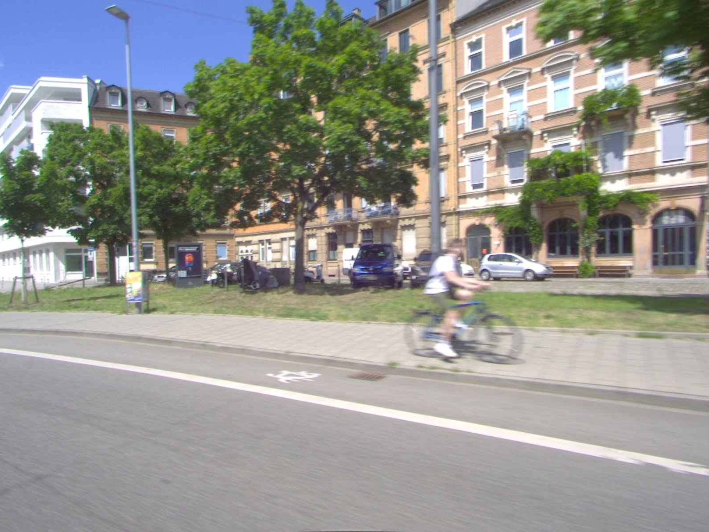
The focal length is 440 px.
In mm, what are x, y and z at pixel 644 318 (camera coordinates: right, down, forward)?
(5581, 976, 8418)

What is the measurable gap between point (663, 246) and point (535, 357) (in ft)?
66.7

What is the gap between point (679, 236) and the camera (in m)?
23.1

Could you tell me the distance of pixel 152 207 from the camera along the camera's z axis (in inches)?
898

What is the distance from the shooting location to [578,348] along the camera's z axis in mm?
6819

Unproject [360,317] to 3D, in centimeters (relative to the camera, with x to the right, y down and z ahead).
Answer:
(15, 121, 1066)

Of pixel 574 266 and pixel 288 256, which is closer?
pixel 574 266

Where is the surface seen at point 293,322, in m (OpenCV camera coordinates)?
(-1.48, 1.33, 10.46)

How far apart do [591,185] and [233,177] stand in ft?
61.2

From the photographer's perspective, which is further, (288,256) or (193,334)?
(288,256)

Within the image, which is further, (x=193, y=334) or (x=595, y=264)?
(x=595, y=264)

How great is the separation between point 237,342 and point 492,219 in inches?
892

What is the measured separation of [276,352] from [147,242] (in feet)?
136

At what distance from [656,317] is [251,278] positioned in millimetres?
15453

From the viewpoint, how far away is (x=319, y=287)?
20032 millimetres

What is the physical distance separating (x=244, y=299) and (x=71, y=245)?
117ft

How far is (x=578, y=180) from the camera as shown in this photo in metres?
23.3

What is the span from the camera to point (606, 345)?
22.9 ft

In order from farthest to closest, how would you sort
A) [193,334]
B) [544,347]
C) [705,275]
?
[705,275]
[193,334]
[544,347]

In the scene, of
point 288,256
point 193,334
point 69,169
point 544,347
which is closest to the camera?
point 544,347

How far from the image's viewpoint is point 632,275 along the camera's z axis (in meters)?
22.8

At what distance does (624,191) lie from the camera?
22654 mm

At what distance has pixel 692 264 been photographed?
22.7 m
